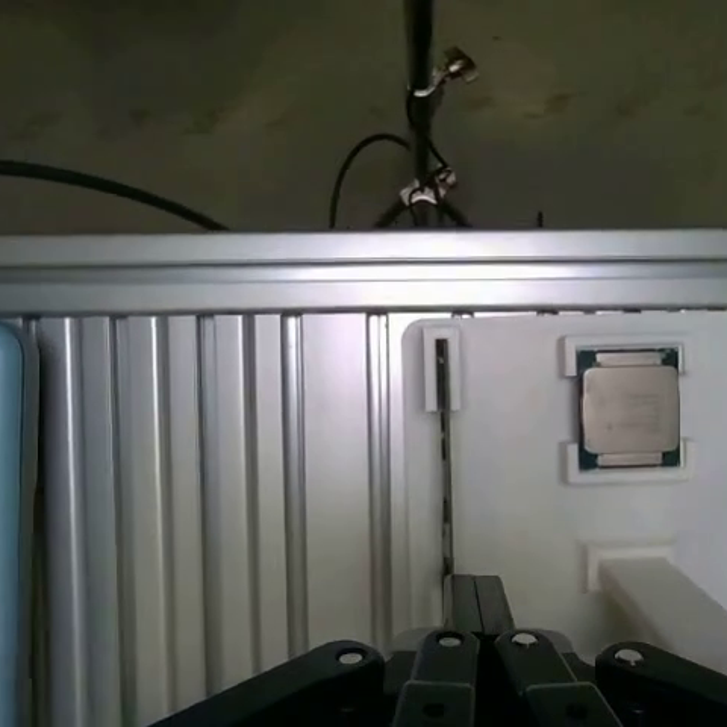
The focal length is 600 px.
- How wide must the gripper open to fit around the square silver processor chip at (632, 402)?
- 4.2 centimetres
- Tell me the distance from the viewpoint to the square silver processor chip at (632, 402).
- The depth is 25.8 centimetres.
